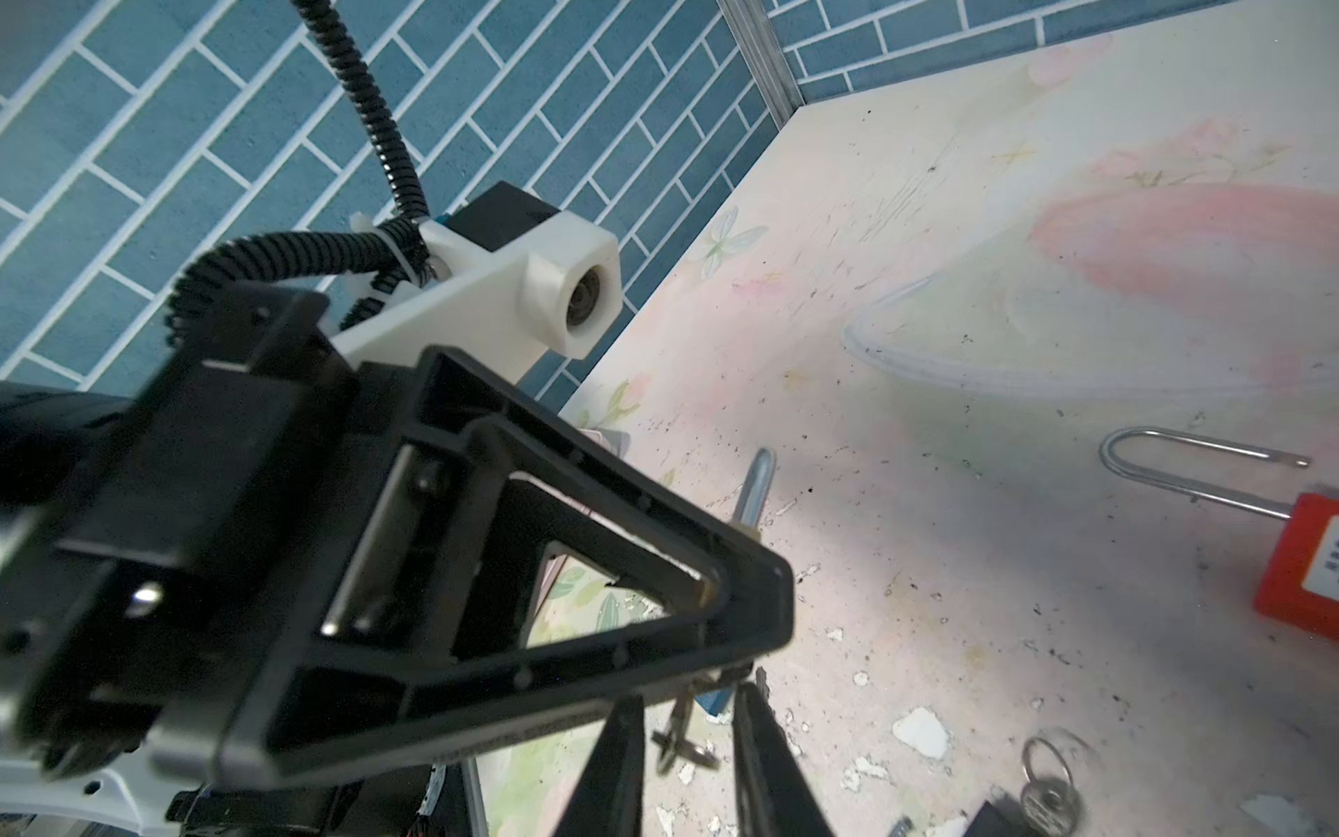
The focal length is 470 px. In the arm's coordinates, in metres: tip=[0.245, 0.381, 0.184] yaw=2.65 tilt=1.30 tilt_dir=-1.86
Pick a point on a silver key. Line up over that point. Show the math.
Silver key: at (1053, 806)
Spot straight below the gripper: (676, 708)
Gap right in the picture ≈ 0.049 m
Gap up in the picture ≈ -0.002 m
Picture right, in the arm's axes = (cos(yaw), sin(yaw)) = (cos(2.65), sin(2.65)) = (-0.882, 0.472)
Picture up, in the arm's axes = (-sin(yaw), cos(yaw)) = (-0.472, -0.882)
Move = gap right × picture right + gap up × picture up = 0.049 × (-0.882, 0.472) + (-0.002) × (-0.472, -0.882) = (-0.042, 0.025) m
New position = tip + move = (0.245, 0.381) + (-0.042, 0.025) = (0.203, 0.406) m
Distance to move = √((-0.042)² + 0.025²) = 0.049 m
Lined up already (within 0.02 m)? 0.049 ≥ 0.02, so no
